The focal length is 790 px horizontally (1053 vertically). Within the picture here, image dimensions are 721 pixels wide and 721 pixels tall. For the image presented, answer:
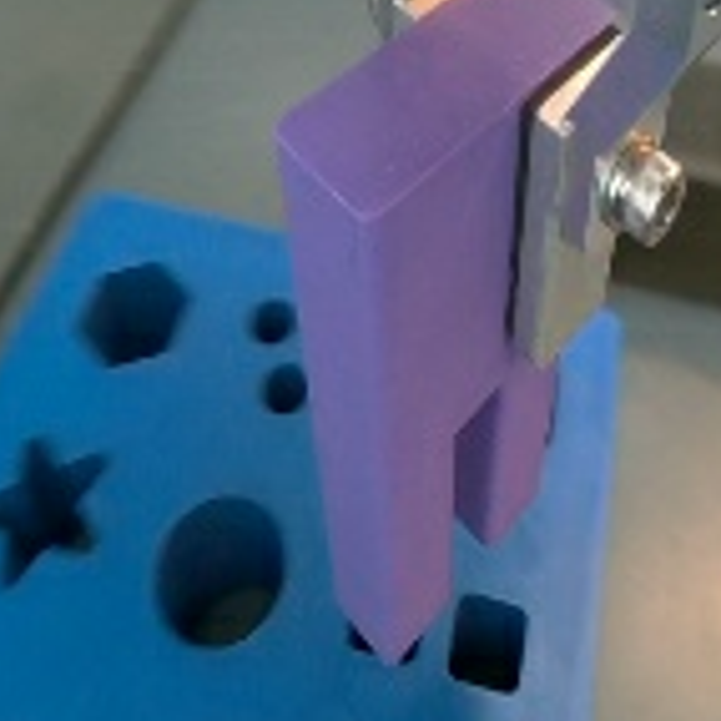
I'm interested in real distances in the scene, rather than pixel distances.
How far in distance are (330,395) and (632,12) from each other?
0.226ft

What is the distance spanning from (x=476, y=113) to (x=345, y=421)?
48 millimetres

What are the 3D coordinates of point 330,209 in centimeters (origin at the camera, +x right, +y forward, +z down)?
(-0.4, 11.6, -1.6)

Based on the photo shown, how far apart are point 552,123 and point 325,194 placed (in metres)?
0.04

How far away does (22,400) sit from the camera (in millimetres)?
304

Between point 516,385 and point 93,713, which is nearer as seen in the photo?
point 516,385

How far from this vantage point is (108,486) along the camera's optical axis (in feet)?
0.93

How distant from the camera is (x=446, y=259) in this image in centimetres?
12.6

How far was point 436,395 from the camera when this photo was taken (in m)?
0.14

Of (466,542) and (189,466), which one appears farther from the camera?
(189,466)

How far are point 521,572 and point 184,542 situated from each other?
0.386 feet

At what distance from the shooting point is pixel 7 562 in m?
0.27

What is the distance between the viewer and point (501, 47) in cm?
12.7

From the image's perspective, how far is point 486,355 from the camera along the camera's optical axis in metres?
0.15

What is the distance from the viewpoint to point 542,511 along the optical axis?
0.883ft

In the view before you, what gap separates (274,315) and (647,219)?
0.740 ft

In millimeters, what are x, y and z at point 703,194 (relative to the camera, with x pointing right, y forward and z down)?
(155, 345, -57)

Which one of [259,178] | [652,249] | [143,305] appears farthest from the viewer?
[259,178]

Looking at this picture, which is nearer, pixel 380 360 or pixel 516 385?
pixel 380 360

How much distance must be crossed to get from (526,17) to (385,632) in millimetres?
104

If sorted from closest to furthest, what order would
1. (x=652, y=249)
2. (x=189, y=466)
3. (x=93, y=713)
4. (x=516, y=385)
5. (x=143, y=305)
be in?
(x=516, y=385) < (x=93, y=713) < (x=189, y=466) < (x=143, y=305) < (x=652, y=249)

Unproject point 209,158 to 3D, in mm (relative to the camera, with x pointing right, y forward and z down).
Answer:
(-81, 448, -82)

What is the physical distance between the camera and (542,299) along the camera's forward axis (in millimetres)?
137
